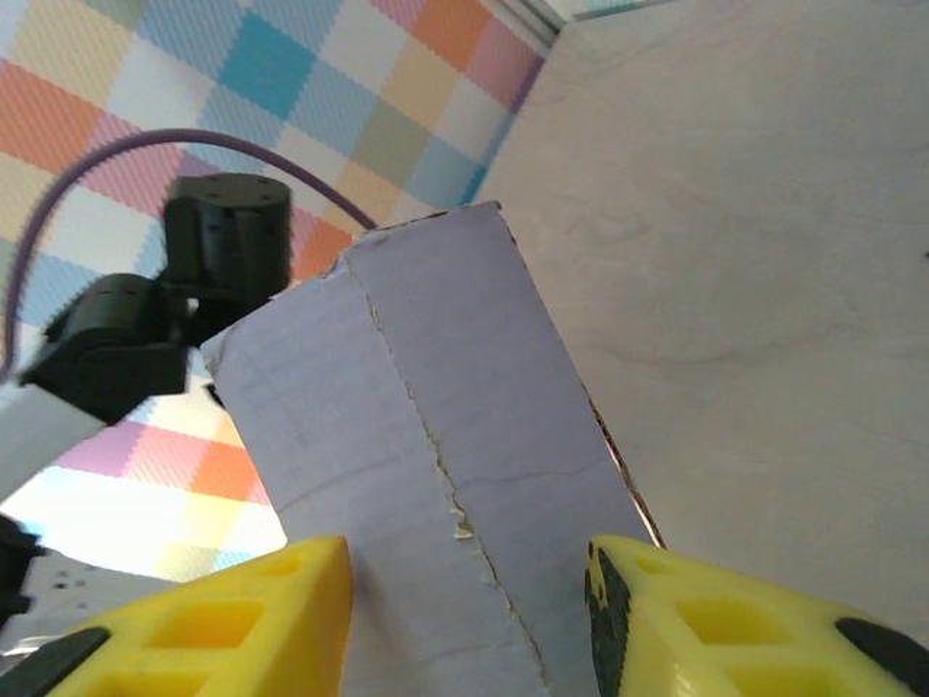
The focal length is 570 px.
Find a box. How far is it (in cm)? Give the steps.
Pixel: (404, 395)
Opposite edges: (294, 541), (593, 417)
Span in pixels = sqrt((593 - 294)^2 + (541 - 417)^2) = 324 px
Physical span ≈ 5.9 cm
Distance from the camera = focal length * physical span / span in pixels = 570 * 5.9 / 324 = 10.4 cm
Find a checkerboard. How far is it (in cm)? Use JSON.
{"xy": [392, 98], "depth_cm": 74.3}
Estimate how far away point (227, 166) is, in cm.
68.7
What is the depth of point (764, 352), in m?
0.388
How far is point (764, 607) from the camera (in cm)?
6.7
